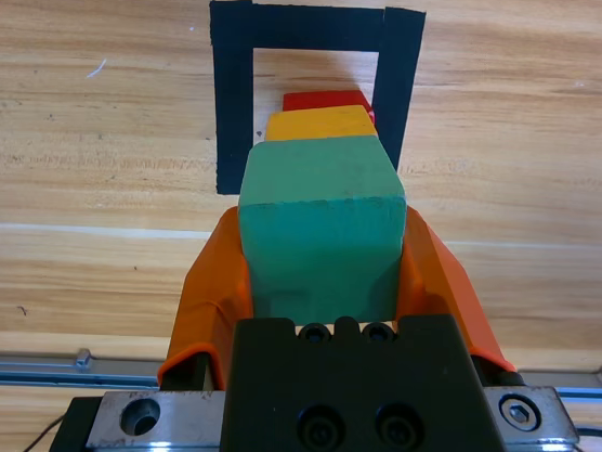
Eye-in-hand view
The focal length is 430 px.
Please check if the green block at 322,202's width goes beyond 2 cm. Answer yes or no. yes
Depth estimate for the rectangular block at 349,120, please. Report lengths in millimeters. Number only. 158
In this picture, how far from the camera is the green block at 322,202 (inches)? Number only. 4.2
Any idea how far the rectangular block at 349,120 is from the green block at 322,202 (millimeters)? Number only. 62
